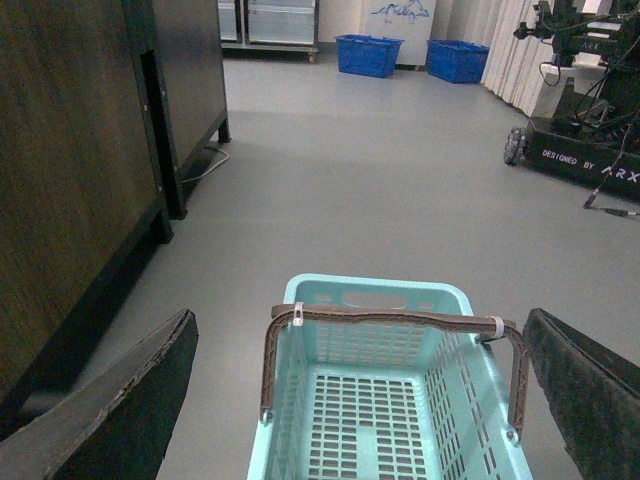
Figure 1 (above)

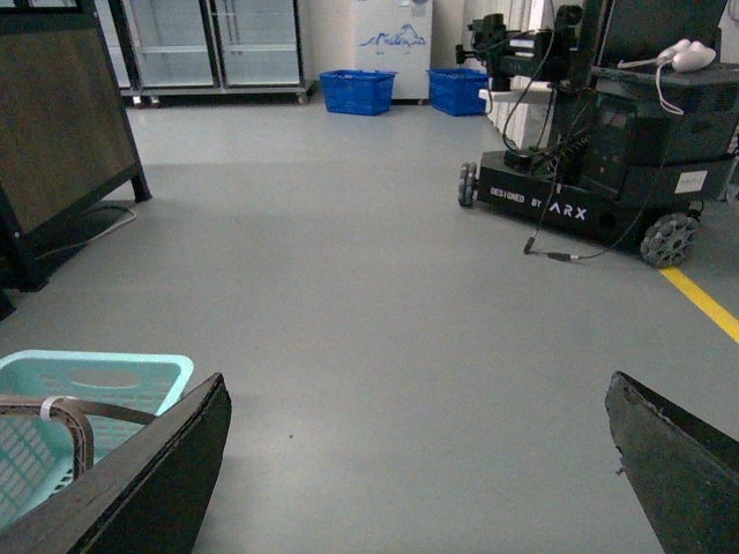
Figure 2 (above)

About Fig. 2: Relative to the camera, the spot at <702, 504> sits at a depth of 7.4 centimetres.
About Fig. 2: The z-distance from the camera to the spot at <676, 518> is 8.0 centimetres.
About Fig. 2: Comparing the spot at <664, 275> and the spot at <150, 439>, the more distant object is the spot at <664, 275>.
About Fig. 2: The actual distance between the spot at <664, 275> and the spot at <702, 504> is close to 131.1 centimetres.
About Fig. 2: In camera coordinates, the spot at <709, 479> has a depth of 7.2 centimetres.
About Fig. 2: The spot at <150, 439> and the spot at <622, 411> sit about 8.9 centimetres from each other.
